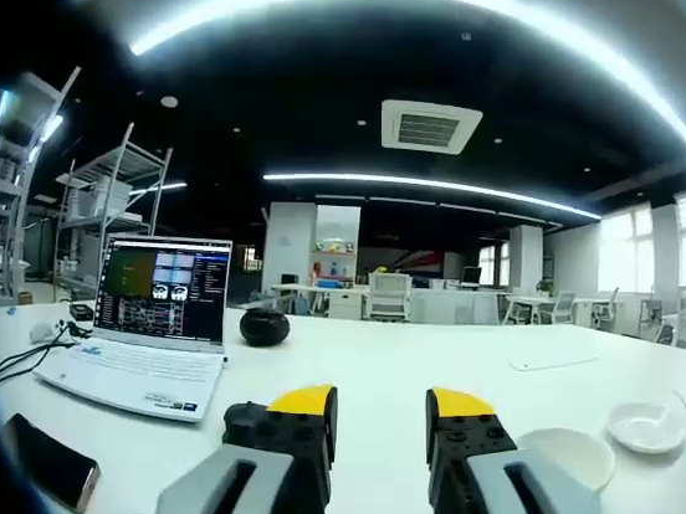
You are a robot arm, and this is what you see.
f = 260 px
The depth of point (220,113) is 8.0 ft.
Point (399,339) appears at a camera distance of 2.6 ft.
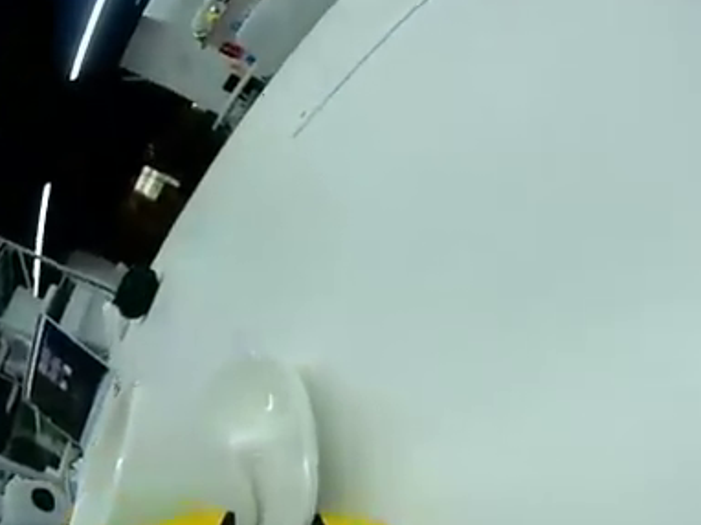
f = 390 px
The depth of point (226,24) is 10.7 ft.
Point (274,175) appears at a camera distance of 1.3 ft.
